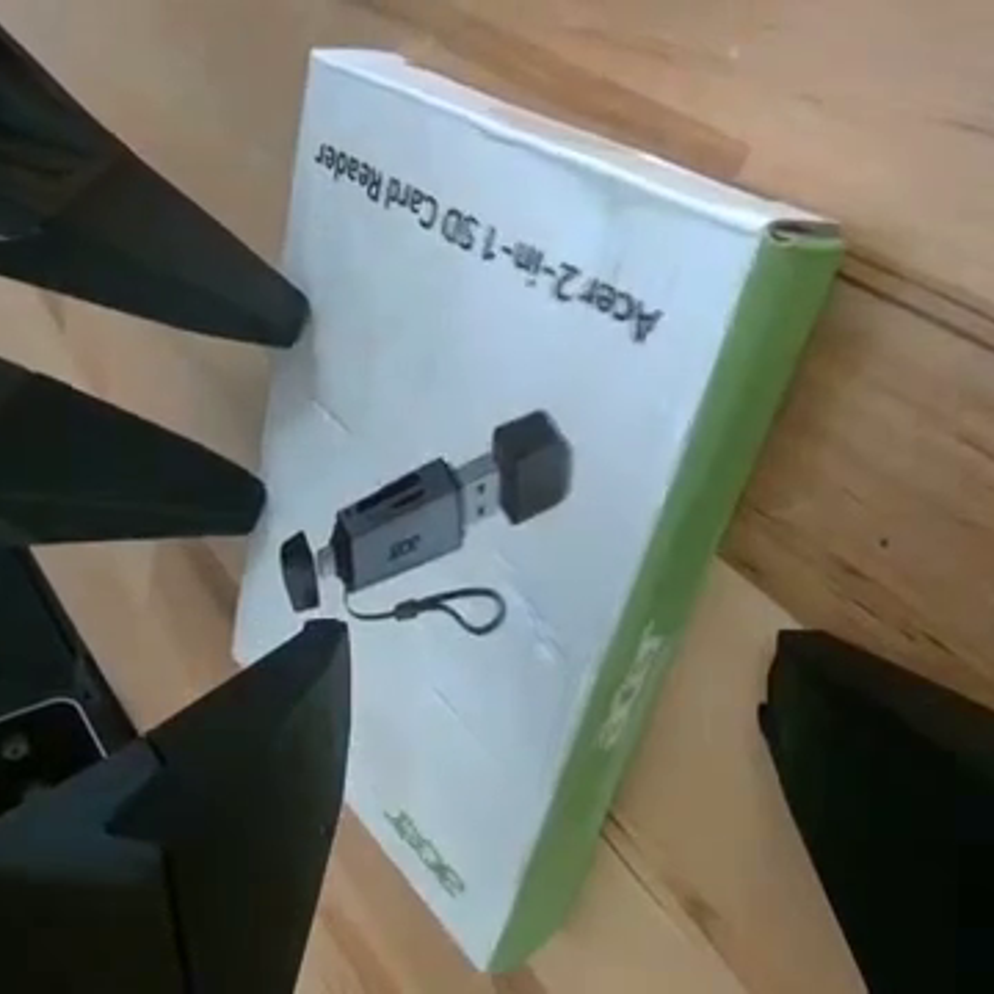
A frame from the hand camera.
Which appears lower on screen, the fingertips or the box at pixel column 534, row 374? the fingertips
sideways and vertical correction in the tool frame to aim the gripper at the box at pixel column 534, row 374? left: 0.5 centimetres, then up: 3.2 centimetres
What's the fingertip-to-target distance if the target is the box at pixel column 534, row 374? 3.4 centimetres
